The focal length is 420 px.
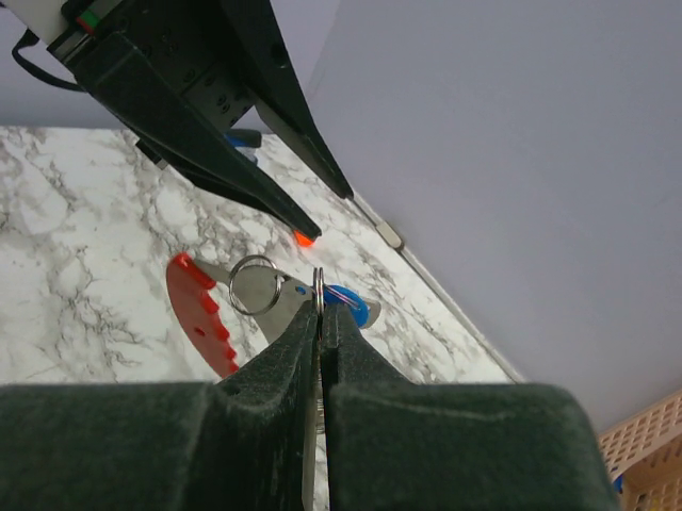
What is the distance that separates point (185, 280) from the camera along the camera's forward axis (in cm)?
18.1

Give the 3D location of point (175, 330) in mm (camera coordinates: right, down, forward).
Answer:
(-187, 82, 467)

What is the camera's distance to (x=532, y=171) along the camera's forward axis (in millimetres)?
630

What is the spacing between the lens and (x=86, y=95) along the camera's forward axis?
25.35 inches

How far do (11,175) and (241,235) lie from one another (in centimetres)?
29.3

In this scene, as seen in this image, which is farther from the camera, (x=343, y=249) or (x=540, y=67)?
(x=343, y=249)

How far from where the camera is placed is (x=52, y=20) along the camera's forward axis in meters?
0.135

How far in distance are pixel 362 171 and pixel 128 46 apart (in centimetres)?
74.0

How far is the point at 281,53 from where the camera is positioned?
173 millimetres

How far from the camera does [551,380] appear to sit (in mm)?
664

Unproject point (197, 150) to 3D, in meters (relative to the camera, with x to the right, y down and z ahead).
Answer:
(-0.059, -0.043, 0.169)

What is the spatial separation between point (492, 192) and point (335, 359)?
2.126ft

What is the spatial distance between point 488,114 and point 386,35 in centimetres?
25.7

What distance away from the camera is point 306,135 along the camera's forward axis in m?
0.193

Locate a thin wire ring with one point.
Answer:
(318, 285)

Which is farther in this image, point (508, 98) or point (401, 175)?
point (401, 175)

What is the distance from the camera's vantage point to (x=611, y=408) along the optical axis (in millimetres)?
608
